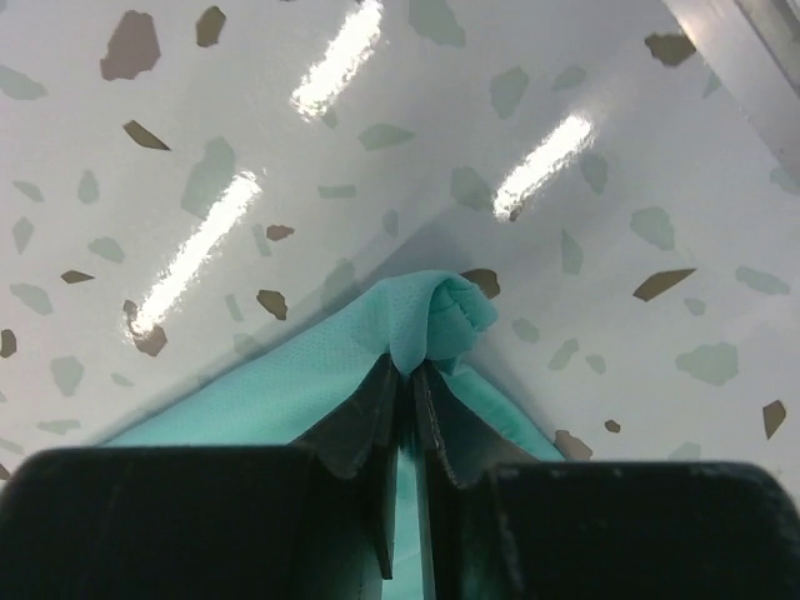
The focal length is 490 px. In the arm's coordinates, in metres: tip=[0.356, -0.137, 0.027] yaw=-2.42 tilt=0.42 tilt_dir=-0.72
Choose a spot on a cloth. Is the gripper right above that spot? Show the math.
Cloth: pixel (420, 315)
Where the gripper would land: (405, 366)
Offset right in the image ≈ 0.005 m
Offset up in the image ≈ 0.017 m
Image right, in the arm's axes = (cos(yaw), sin(yaw)) = (cos(-2.42), sin(-2.42)) = (-0.751, -0.661)
Image up, in the arm's axes = (-sin(yaw), cos(yaw)) = (0.661, -0.751)
Move = offset right × image right + offset up × image up = 0.005 × (-0.751, -0.661) + 0.017 × (0.661, -0.751) = (0.007, -0.016) m
Goal = tip + move = (0.356, -0.137) + (0.007, -0.016) = (0.363, -0.153) m
Distance to move = √(0.007² + (-0.016)²) = 0.017 m
Lined up (within 0.02 m)? 0.017 < 0.02, so yes
